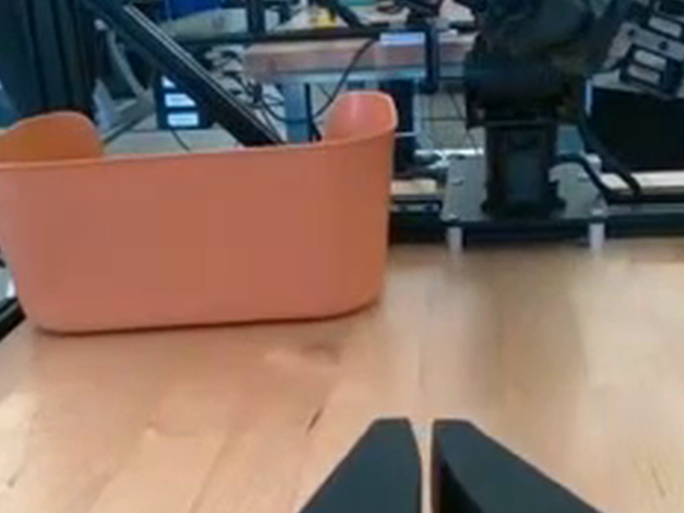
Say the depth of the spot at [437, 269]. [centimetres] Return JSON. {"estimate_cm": 68.0}
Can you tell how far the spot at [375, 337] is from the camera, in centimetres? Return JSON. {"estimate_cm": 57.7}
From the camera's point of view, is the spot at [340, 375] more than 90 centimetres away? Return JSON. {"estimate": false}
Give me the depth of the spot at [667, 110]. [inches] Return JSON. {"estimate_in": 101.0}
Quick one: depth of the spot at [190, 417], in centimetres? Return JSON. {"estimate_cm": 50.0}
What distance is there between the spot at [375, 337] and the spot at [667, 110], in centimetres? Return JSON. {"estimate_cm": 220.7}
